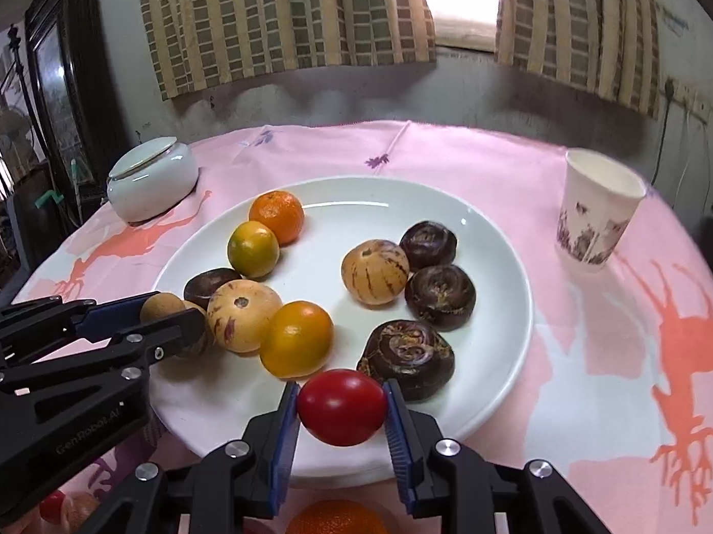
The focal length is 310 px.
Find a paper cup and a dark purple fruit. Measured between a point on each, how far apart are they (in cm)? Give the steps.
Paper cup: pixel (598, 217), depth ≈ 16.0 cm
Dark purple fruit: pixel (407, 357), depth ≈ 14.4 cm
Offset across the image ≈ 17.4 cm
Depth offset = 16.0 − 14.4 = 1.6 cm
Total distance = √(offset across the image² + depth offset²) = √(17.4² + 1.6²) = 17.5 cm
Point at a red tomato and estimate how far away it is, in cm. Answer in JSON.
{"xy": [341, 407], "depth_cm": 9.9}
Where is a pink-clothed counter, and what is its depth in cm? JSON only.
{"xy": [603, 334], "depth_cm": 15.9}
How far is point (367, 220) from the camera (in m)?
0.26
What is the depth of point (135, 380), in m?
0.08
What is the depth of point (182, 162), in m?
0.34
